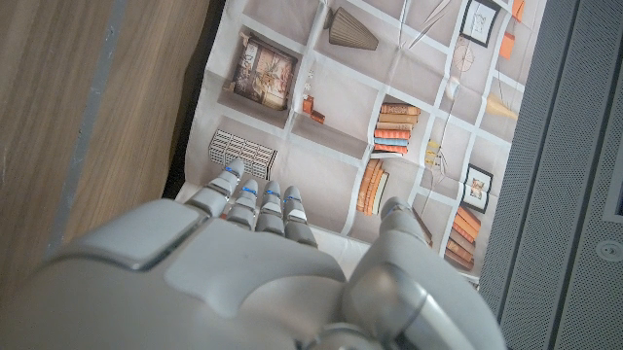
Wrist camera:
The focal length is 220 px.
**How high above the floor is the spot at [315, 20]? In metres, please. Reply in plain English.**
It's 0.215 metres up.

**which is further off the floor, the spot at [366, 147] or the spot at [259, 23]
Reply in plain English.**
The spot at [366, 147] is higher.

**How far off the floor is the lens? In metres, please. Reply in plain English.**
The camera is at 0.192 metres.

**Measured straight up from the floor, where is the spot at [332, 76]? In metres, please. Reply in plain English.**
It's 0.289 metres up.

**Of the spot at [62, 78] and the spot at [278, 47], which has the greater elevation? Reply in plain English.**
It's the spot at [278, 47].

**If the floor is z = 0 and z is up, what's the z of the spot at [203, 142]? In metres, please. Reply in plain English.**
It's 0.064 metres up.

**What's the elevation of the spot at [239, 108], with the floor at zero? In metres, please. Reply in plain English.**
It's 0.115 metres up.

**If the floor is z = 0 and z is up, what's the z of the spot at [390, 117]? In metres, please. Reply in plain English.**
Its height is 0.464 metres.

